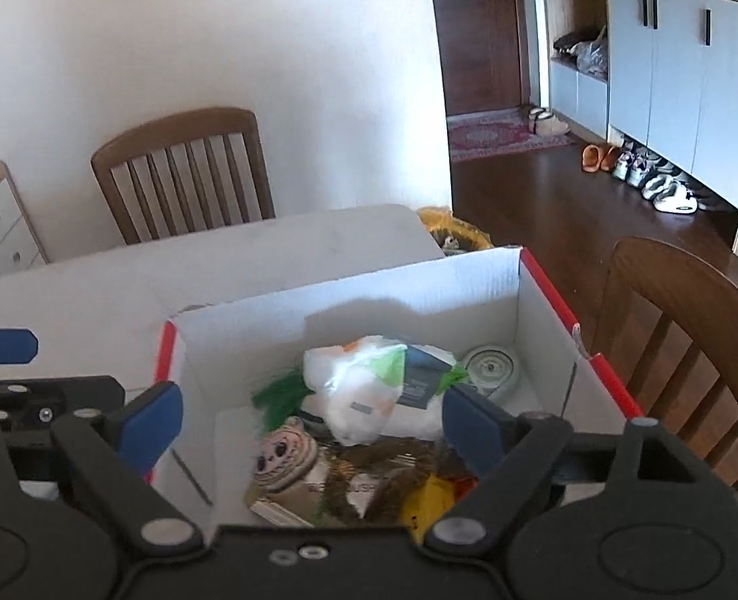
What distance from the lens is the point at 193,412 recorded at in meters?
0.352

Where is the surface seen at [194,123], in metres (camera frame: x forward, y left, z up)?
(1.127, 0.430, 0.442)

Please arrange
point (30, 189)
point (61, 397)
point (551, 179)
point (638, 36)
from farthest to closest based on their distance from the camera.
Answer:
1. point (551, 179)
2. point (638, 36)
3. point (30, 189)
4. point (61, 397)

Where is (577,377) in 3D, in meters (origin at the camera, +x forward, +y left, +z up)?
(0.301, -0.137, -0.051)

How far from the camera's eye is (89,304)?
1.864 feet

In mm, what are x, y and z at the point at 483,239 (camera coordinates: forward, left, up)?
(1408, -334, 172)

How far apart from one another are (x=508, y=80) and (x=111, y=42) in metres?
2.549

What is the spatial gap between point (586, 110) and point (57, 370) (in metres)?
2.776

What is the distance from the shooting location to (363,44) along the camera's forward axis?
3.839 ft

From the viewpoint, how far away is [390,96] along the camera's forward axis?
1.271 metres

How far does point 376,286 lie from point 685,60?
2022mm

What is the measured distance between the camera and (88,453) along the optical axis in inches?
2.77

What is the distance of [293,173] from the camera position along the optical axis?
1350mm

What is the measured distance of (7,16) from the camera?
877 millimetres

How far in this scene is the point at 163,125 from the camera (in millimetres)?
1111

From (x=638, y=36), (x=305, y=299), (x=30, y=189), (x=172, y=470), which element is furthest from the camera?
(x=638, y=36)

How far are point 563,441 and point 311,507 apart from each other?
0.246m

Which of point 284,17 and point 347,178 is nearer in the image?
point 284,17

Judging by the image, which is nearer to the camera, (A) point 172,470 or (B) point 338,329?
(A) point 172,470

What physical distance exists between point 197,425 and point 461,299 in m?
0.228

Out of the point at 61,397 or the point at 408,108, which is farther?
the point at 408,108

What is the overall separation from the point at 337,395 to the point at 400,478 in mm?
67

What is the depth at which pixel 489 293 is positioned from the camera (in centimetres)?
38.9
